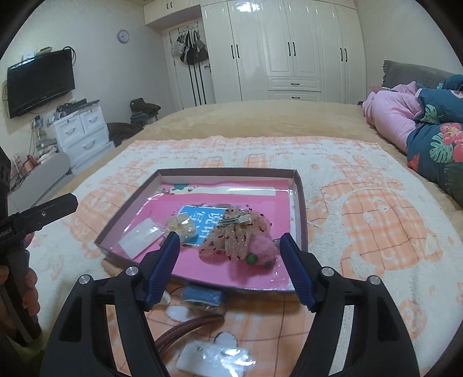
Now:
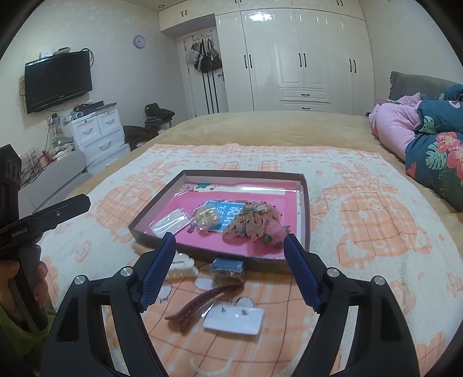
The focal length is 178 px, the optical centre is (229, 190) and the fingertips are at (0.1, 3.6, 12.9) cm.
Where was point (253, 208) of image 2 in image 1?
[234, 219]
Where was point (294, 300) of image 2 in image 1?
[287, 336]
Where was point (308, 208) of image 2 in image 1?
[304, 212]
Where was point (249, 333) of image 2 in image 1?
out of view
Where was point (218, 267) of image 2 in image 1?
[191, 298]
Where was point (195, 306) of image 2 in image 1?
[170, 338]
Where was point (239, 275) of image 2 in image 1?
[217, 308]
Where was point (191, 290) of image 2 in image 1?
[163, 320]
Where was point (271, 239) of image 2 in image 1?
[258, 259]
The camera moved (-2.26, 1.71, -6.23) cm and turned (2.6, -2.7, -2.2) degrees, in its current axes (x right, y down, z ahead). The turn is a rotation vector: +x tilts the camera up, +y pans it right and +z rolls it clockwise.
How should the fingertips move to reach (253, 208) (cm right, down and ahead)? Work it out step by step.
Match in image 1: (234, 219)
Lens distortion: small
Corrected for the turn = (234, 219) rotated by (-2.6, 2.7, 2.2) degrees = (241, 228)
Shift in y = 228 − 208 = 20 px
Pixels from centre = 228 − 190 = 38 px
Depth = (focal length × move down − pixels from centre × move ahead) / shift = (178 × 1.71 − 38 × (-6.23)) / 20 = (304.38 − (-236.74)) / 20 = 541.12 / 20 = 27.1 cm
Right of the camera = (x − centre x) × depth / focal length = (253 − 229) × 27.1 / 178 = 3.7 cm
Down from the camera = (y − centre y) × depth / focal length = (208 − 190) × 27.1 / 178 = 2.7 cm
Offset = (right, down, depth) − fingertips = (3.7, 2.7, 27.1) − (0.1, 3.6, 12.9) = (3.6, -0.9, 14.2) cm
Would closing now pinch that exact spot? no
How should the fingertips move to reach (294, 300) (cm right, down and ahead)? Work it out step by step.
Match in image 1: (287, 336)
Lens distortion: too large to triangulate
Depth ≈ 18.0 cm
Right of the camera ≈ 8.1 cm
Down from the camera ≈ 13.6 cm
Offset = (right, down, depth) − fingertips = (8.1, 13.6, 18.0) − (0.1, 3.6, 12.9) = (8.0, 10.0, 5.1) cm
Would closing now pinch that exact spot? no
